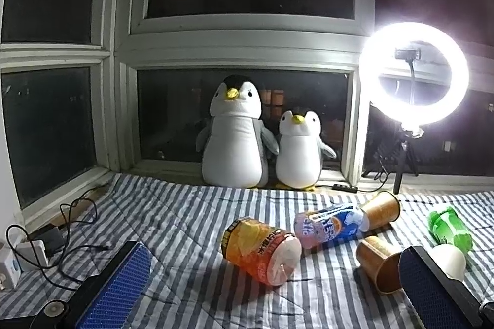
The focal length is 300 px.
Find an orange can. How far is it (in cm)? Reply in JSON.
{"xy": [261, 248], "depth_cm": 41.0}
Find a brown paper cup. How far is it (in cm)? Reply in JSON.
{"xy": [378, 257], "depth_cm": 41.2}
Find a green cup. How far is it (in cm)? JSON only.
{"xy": [447, 226], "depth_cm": 50.2}
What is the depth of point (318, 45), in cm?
76.4
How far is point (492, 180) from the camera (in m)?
0.875
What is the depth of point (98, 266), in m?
0.423
